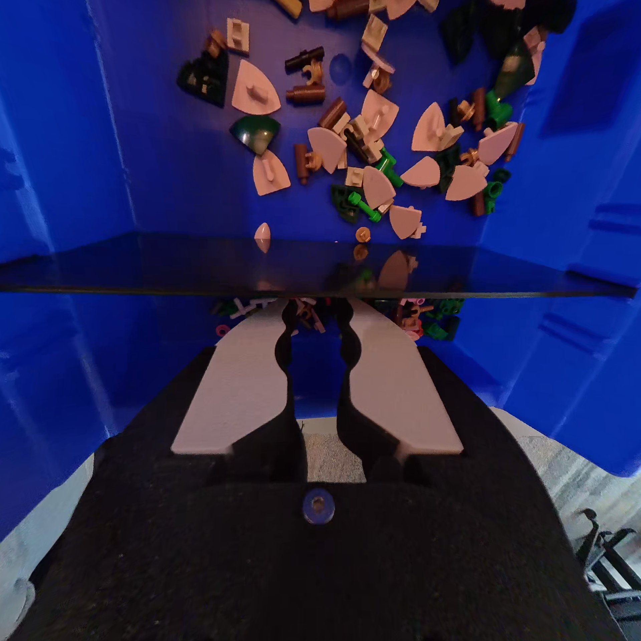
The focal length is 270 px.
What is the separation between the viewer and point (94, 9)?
9.4 centimetres

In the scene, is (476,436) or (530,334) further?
(530,334)

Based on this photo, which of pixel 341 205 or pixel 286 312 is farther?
pixel 341 205

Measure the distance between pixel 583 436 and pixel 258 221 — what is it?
6.85 inches

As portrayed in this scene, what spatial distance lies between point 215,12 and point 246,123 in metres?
0.035

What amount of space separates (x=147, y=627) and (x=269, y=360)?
5.9 centimetres

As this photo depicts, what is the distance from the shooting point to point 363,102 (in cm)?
11.8

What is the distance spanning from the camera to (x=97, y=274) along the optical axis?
0.072 meters

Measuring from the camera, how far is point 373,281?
0.289ft

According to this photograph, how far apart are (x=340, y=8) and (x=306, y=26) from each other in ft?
0.045

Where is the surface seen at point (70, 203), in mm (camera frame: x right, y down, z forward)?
(-83, -39, 90)

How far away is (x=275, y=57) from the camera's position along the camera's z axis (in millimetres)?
108

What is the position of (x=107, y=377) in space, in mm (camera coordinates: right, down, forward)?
(-88, 24, 111)

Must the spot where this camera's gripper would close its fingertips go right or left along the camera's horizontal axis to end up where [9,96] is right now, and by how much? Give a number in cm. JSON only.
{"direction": "left", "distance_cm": 8.0}

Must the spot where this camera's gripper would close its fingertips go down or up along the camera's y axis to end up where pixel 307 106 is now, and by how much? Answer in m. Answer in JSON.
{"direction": "up", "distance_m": 0.082}

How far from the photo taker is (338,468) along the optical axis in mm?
1219

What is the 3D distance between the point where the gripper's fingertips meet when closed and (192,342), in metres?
0.077

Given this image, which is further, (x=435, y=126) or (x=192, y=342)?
(x=192, y=342)

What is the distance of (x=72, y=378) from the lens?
9.4 centimetres

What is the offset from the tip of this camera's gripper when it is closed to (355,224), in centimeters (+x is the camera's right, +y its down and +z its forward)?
(2.0, -4.0, -0.2)

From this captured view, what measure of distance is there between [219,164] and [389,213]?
3.35 inches

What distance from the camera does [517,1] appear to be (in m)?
0.109

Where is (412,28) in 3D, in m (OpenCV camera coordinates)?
(0.038, -0.119, 0.110)

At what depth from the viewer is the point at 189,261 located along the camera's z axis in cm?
9.1

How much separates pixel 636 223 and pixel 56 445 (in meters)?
0.213
